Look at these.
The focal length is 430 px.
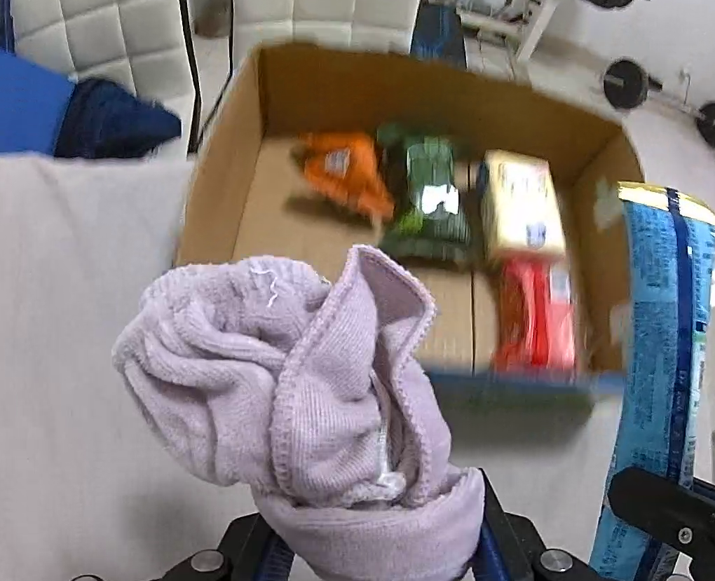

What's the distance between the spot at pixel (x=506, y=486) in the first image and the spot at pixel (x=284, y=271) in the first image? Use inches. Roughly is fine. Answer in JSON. {"value_in": 11}
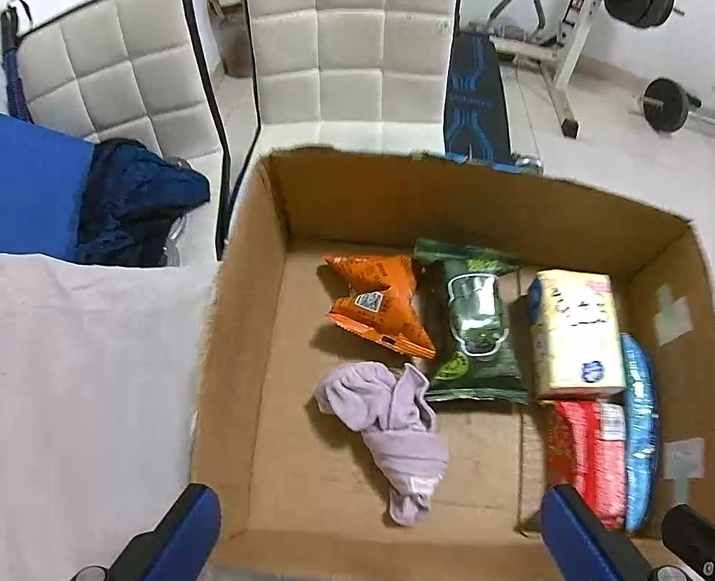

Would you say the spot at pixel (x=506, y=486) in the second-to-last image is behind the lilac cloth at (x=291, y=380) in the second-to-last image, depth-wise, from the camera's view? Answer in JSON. {"value": true}
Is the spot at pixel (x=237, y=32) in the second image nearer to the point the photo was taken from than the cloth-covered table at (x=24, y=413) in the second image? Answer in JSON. {"value": false}
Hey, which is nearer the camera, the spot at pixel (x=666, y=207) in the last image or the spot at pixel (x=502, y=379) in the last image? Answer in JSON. {"value": "spot at pixel (x=502, y=379) in the last image"}
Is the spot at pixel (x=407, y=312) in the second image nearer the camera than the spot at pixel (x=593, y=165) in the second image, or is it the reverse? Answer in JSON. {"value": "spot at pixel (x=407, y=312) in the second image"}
